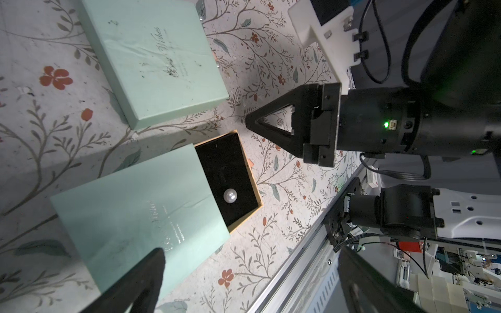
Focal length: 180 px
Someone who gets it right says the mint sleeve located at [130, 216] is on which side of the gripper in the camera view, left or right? left
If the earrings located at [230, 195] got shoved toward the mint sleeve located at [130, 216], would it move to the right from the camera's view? no
